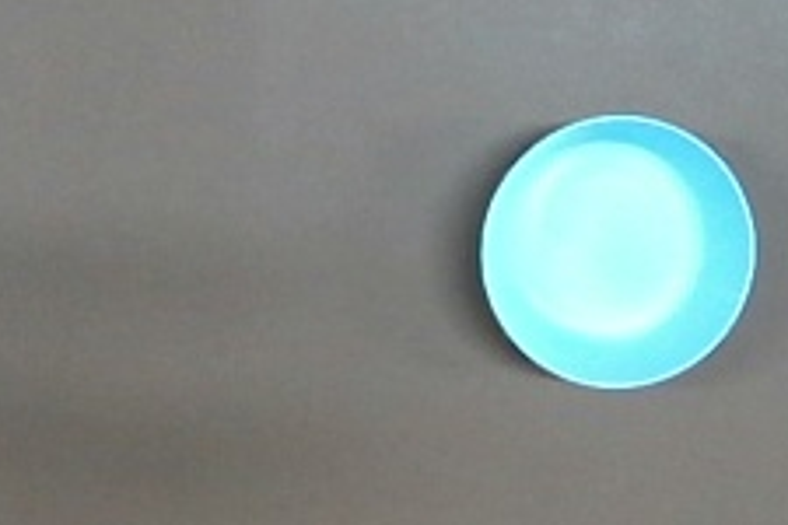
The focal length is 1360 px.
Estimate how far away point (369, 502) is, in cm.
64.7
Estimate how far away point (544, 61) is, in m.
0.627
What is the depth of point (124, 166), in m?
0.629
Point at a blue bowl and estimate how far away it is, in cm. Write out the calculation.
Position in the image: (618, 229)
Edges: (481, 252), (754, 252)
Apparent span = 754 - 481 = 273 px
Actual span: about 12.2 cm
Distance = focal length * actual span / apparent span = 1360 * 12.2 / 273 = 60.8 cm
